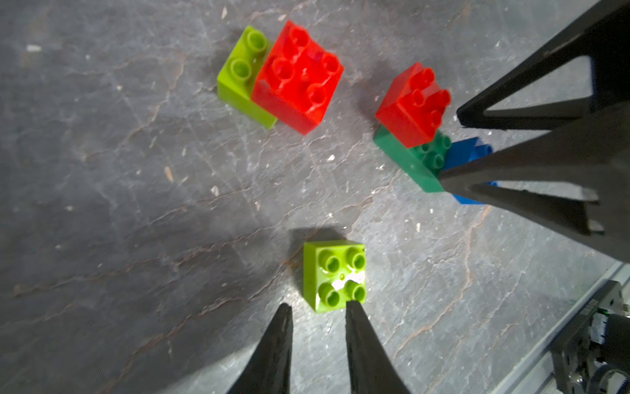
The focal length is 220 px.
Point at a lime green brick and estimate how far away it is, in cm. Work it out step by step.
Pixel: (333, 259)
Opposite edges: (303, 277), (365, 275)
Apparent size = √((365 − 303)² + (277 − 275)²) = 62 px
Physical size ≈ 3.5 cm
Distance from the camera = focal length × physical size ÷ apparent size = 220 × 3.5 ÷ 62 = 12.4 cm
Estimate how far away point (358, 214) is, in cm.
15.0
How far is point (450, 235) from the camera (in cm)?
18.7
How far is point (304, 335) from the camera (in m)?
0.130
